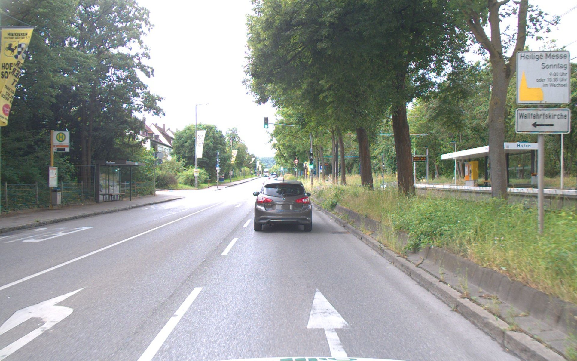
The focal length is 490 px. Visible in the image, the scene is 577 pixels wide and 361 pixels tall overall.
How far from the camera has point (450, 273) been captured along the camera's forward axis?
716 cm

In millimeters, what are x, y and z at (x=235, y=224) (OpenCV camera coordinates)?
(-1983, 1532, 16667)

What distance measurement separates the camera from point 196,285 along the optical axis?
7062 mm

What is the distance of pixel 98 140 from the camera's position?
29250mm

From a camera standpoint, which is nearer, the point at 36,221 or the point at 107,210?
the point at 36,221

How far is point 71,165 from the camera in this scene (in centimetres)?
2939

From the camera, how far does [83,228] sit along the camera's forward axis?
15966 mm

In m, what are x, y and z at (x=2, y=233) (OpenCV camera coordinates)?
(-8.72, 1.60, 14.55)

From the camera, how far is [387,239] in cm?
1060

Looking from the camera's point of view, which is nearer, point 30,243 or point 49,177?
point 30,243

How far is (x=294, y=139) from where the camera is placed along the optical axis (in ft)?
188

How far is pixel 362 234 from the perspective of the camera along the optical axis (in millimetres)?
12942

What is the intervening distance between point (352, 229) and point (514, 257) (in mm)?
8921

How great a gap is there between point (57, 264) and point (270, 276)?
156 inches

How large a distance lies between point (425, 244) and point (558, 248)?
3.52 m

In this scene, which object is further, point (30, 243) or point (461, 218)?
point (30, 243)

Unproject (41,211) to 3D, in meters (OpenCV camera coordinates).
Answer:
(-11.43, 1.45, 21.98)

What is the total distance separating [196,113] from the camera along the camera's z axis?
66.2 meters

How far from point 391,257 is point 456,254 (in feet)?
7.22

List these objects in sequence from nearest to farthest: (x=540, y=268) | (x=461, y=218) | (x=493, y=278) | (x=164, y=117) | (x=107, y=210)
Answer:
(x=540, y=268) → (x=493, y=278) → (x=461, y=218) → (x=107, y=210) → (x=164, y=117)

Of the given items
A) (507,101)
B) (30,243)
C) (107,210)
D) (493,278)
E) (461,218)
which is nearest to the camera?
(493,278)

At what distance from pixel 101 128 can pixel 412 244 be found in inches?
993

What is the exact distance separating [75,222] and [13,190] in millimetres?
3866
